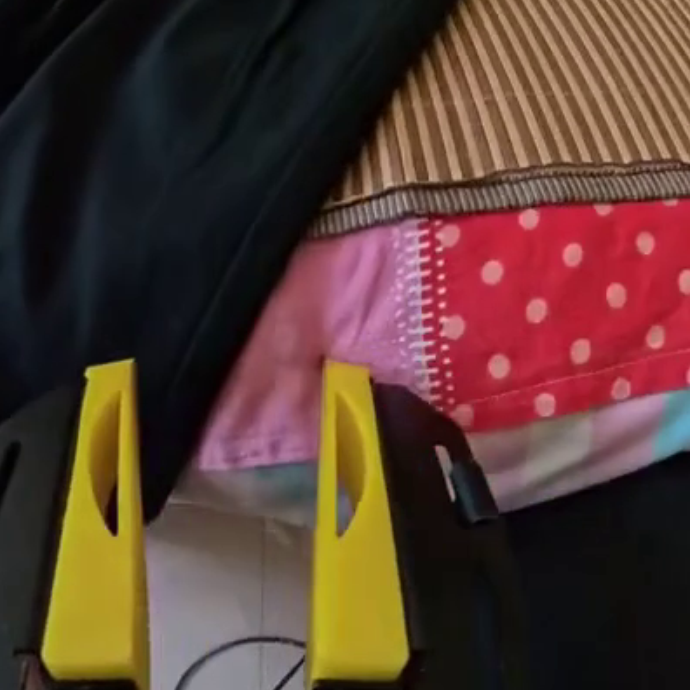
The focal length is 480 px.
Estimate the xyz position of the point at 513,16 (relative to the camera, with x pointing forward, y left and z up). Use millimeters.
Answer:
(179, -78, 136)

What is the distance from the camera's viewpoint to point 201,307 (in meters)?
0.168

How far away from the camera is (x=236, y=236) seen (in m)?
0.169

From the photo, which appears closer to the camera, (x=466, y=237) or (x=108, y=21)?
(x=466, y=237)

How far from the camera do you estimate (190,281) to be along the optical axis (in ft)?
0.558

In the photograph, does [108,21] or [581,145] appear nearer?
[581,145]

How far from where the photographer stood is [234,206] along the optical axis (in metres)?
0.171

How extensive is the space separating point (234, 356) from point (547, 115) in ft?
0.460

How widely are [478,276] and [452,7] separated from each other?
12.8 cm

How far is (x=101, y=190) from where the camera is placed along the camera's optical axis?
19.0 cm

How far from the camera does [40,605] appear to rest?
54 mm

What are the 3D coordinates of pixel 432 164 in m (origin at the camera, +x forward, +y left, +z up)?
(0.161, -0.031, 0.060)

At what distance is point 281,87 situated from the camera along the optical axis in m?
0.185

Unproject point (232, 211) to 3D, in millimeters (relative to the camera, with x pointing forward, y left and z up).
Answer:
(171, 39, 49)

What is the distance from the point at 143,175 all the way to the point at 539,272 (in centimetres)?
15.6

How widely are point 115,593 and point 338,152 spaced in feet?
0.507

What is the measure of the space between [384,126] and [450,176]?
0.112 feet

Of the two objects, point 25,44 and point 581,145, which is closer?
point 581,145

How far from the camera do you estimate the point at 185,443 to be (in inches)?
6.80

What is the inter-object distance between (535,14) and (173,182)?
0.557 ft

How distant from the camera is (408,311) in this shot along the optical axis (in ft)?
0.511
